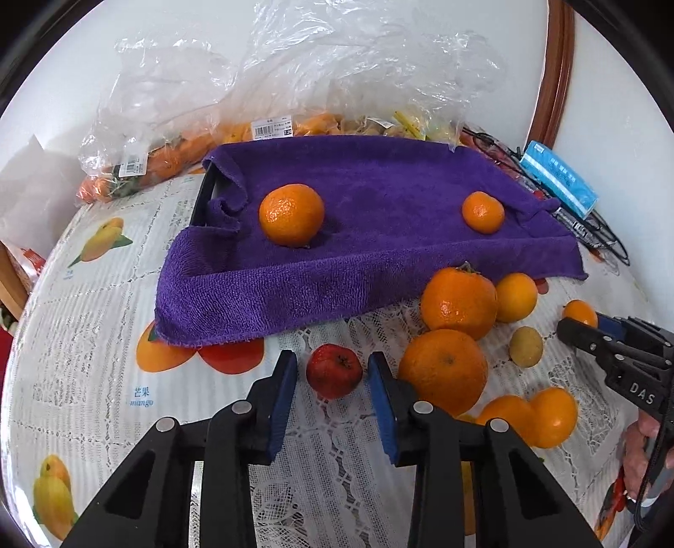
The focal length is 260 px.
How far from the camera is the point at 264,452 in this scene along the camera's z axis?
0.060 metres

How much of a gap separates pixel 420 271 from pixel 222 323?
0.104m

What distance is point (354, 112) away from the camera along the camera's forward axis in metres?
0.299

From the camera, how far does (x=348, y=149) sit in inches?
10.32

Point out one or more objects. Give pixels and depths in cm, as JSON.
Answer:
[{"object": "small glossy red fruit", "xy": [334, 376], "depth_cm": 10.5}, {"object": "fuzzy purple towel", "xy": [379, 235], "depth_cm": 18.7}]

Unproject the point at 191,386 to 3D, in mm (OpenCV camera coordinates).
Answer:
(-72, 48, 111)

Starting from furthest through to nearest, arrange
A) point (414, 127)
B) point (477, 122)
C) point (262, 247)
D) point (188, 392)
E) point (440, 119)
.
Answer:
point (477, 122) → point (414, 127) → point (440, 119) → point (262, 247) → point (188, 392)

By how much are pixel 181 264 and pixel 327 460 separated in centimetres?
11.4

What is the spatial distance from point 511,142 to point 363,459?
29.41 inches

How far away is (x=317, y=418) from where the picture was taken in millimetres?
109

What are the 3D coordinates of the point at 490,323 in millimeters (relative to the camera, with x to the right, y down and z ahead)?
(85, 17, 120)

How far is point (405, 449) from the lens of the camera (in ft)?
0.202

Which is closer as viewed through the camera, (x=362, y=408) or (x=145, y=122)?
(x=362, y=408)

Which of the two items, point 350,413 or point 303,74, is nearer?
point 350,413

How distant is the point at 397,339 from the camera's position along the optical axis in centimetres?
13.9

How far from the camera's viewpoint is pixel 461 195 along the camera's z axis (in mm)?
251

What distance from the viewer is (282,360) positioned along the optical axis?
10.6cm

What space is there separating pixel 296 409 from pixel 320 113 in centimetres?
33.9
